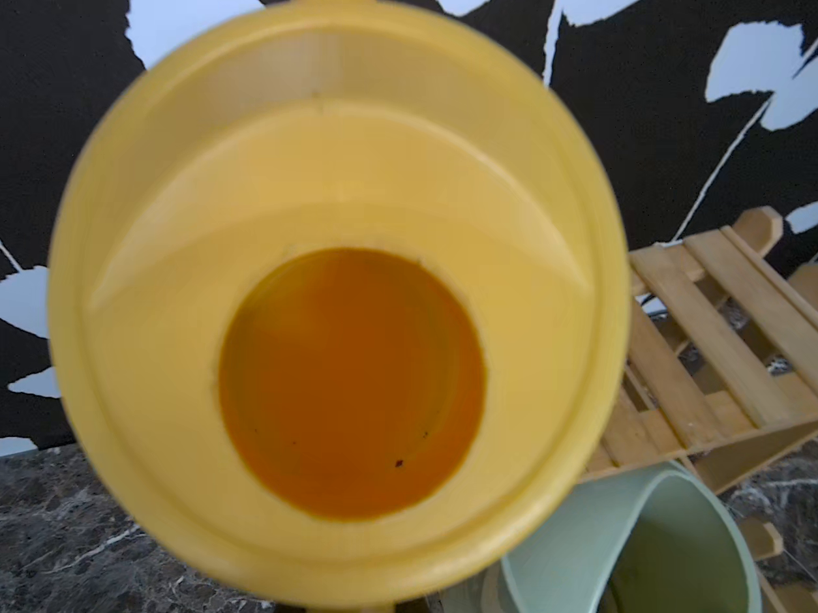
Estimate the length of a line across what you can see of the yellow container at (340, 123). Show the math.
Real span: about 8.1 cm
Edge pixels: (102, 479), (576, 124)
Span in the image = sqrt((576 - 102)^2 + (479 - 124)^2) = 592 px
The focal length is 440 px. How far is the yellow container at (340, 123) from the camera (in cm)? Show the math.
Depth = focal length * real span / span in the image = 440 * 8.1 / 592 = 6.0 cm
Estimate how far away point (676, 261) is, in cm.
23.6
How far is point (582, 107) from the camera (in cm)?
32.9
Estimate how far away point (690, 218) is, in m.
0.445
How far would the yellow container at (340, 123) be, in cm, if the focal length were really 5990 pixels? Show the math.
Depth = focal length * real span / span in the image = 5990 * 8.1 / 592 = 82.0 cm
